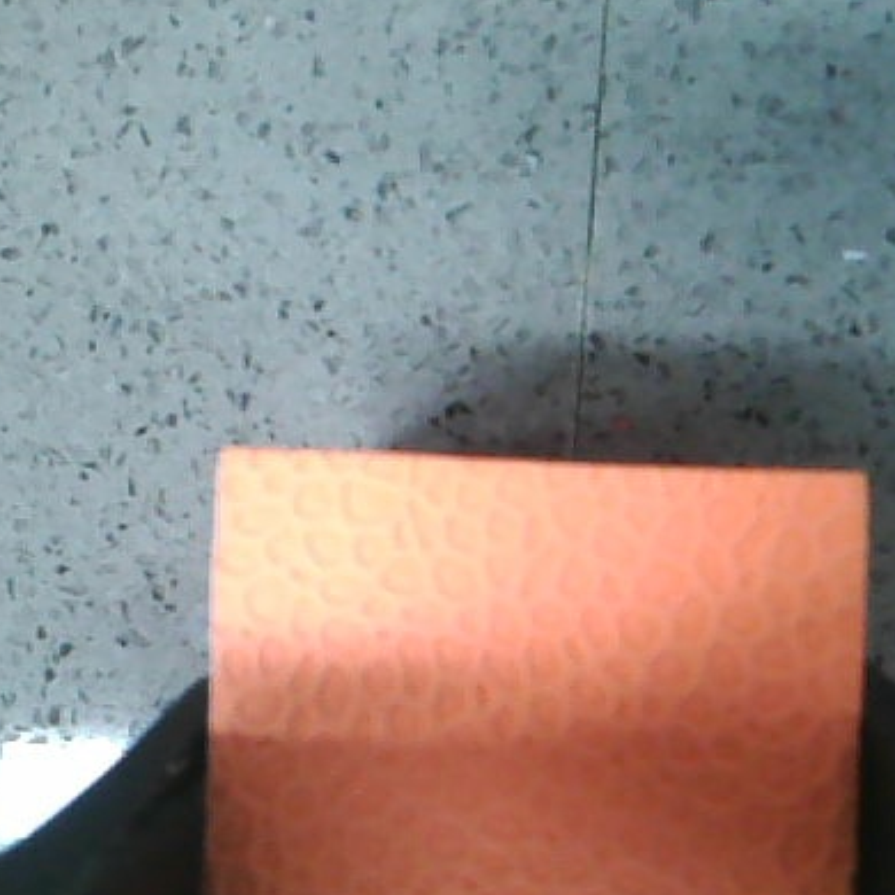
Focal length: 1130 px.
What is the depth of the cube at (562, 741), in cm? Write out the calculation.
Actual span ~ 5.7 cm
Edge pixels: (209, 730), (858, 751)
Apparent span = sqrt((858 - 209)**2 + (751 - 730)**2) = 649 px
Distance from the camera = focal length * actual span / apparent span = 1130 * 5.7 / 649 = 9.9 cm
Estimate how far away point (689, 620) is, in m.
0.10
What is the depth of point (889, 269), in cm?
16.5
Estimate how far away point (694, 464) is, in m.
0.17
